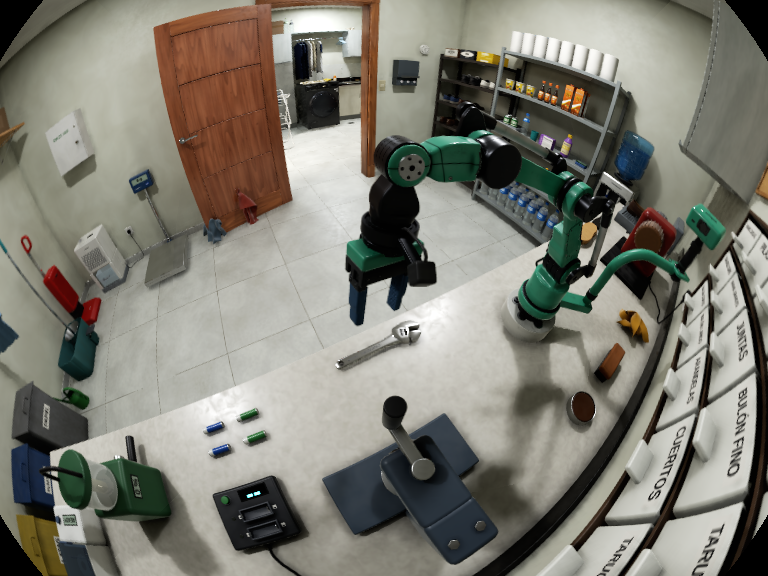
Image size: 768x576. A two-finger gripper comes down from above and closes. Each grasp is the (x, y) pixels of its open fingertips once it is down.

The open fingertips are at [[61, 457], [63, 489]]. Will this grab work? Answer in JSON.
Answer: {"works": true}

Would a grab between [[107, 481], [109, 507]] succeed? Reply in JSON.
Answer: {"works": false, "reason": "misses"}

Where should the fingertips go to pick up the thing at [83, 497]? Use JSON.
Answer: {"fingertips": [[55, 460], [57, 491]]}

